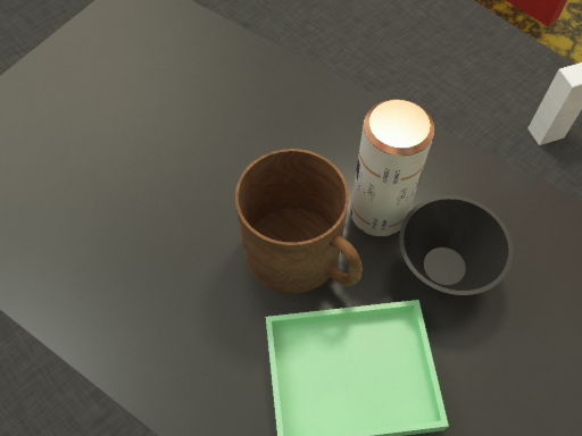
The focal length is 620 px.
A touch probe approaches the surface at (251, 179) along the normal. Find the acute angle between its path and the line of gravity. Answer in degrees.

89

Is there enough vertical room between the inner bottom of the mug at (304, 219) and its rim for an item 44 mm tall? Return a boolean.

true

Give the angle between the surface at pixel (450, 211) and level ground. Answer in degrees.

62

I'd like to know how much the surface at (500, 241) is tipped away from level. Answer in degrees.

63

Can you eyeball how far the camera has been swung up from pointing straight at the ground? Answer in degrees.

30

